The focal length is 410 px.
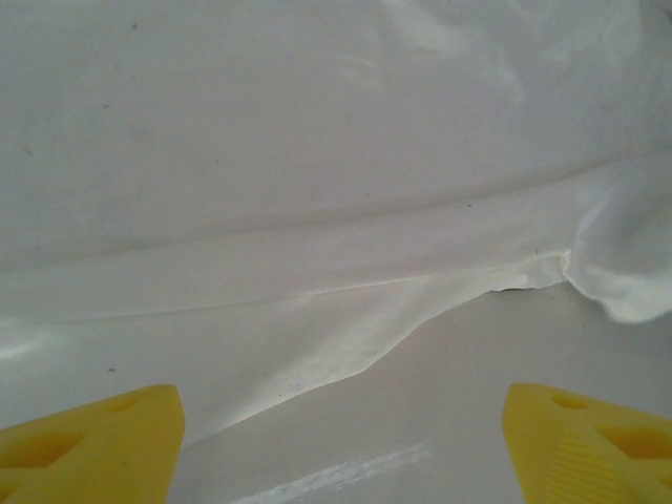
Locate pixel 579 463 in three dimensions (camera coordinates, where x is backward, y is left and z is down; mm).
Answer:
(-67, -40, 35)

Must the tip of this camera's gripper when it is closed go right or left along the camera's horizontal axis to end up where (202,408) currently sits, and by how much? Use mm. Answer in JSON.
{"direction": "left", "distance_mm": 69}

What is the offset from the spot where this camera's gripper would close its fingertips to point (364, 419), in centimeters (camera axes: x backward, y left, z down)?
(-14.6, -1.5, 6.3)

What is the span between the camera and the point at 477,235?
28.7 cm

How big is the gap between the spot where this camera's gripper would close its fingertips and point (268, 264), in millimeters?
143

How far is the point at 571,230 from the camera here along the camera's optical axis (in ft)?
1.044

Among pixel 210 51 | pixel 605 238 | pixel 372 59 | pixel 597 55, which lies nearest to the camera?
pixel 210 51

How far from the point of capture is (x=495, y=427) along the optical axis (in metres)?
0.280

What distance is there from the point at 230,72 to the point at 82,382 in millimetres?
177

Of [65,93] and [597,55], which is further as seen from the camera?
[597,55]

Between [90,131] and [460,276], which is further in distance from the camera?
[460,276]

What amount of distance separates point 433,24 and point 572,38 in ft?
0.491

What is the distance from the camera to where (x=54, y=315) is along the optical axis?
0.617ft

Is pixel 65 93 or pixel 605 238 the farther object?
pixel 605 238

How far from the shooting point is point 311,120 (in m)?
0.249

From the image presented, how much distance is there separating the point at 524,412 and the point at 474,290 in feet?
0.667

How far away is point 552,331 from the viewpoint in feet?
1.011

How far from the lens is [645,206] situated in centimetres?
36.3

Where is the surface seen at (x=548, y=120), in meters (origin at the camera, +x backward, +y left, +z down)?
(-0.333, -0.172, -0.107)

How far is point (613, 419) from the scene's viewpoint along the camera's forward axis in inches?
2.83

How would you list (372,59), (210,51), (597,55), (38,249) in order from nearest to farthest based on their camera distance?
(38,249) → (210,51) → (372,59) → (597,55)

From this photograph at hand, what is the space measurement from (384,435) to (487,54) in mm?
282

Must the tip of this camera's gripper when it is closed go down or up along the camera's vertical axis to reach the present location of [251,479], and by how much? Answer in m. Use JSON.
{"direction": "down", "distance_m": 0.083}

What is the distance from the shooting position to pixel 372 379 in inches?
9.59

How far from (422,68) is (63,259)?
0.248 meters

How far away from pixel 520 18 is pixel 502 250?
0.194 meters

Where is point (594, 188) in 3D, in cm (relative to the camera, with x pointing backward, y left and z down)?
(-34.2, -21.6, -5.3)
